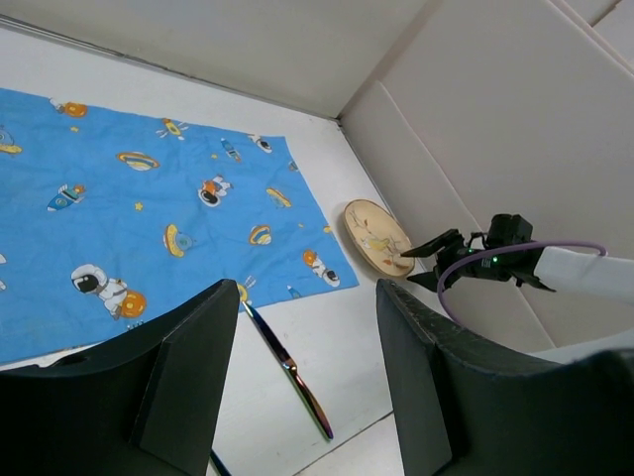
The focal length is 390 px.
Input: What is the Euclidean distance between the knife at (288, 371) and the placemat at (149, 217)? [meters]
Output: 0.280
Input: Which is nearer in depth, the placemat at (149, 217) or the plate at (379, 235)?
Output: placemat
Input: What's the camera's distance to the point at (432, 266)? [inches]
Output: 37.0
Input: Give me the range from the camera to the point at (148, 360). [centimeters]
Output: 7.5
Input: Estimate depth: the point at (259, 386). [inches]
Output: 19.2
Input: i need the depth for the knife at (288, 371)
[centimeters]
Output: 52.3
